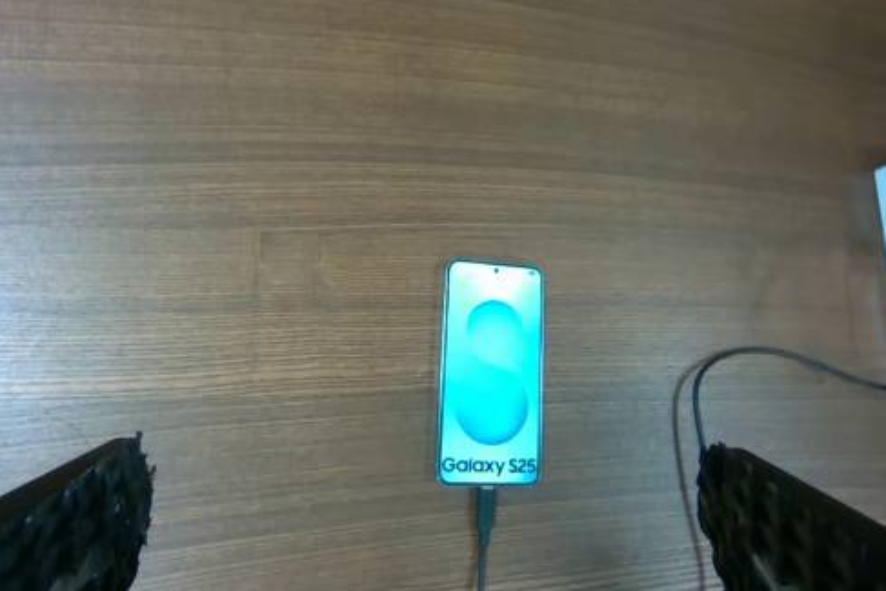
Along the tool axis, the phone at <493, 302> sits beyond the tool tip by 28 cm.
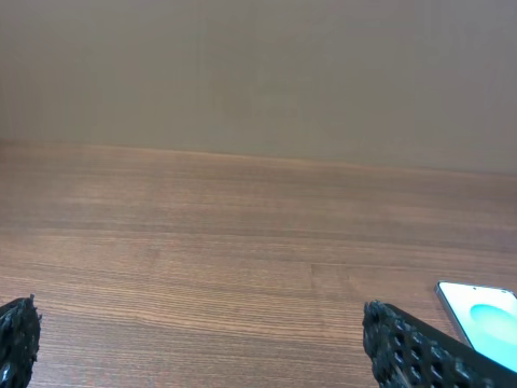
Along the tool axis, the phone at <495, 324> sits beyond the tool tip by 15 cm.
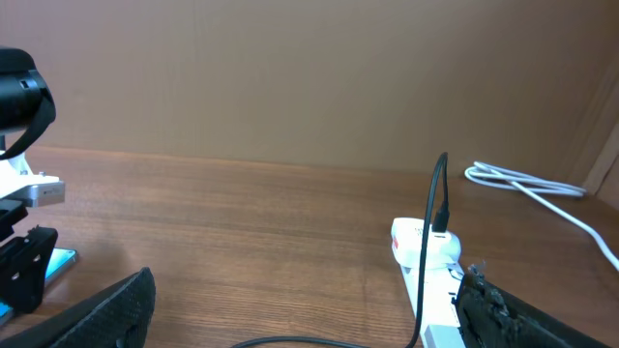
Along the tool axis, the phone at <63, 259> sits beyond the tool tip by 20 cm.
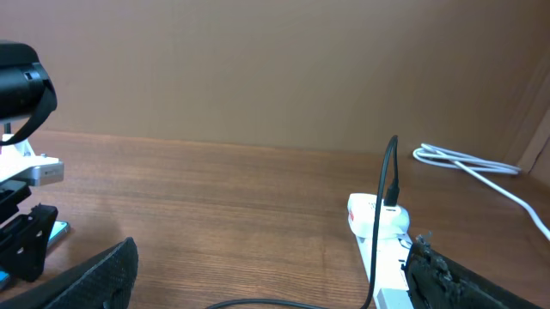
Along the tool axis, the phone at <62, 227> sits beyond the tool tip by 21 cm.
